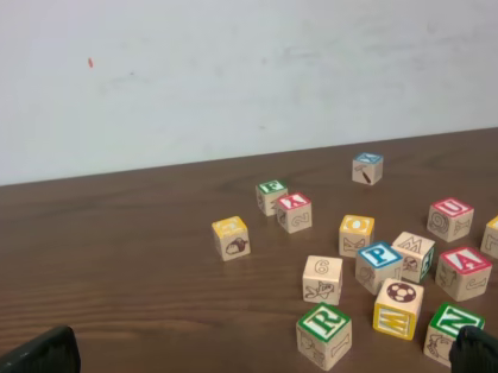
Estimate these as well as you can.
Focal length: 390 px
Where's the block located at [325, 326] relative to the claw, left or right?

right

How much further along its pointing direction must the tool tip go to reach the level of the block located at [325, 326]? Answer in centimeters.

13.9

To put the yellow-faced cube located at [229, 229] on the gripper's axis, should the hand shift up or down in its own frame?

down

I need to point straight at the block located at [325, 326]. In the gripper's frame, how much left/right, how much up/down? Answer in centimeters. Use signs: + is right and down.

[4.6, 11.8]

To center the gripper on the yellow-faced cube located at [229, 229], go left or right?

left

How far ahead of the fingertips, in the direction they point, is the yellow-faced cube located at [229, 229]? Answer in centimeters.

27.0

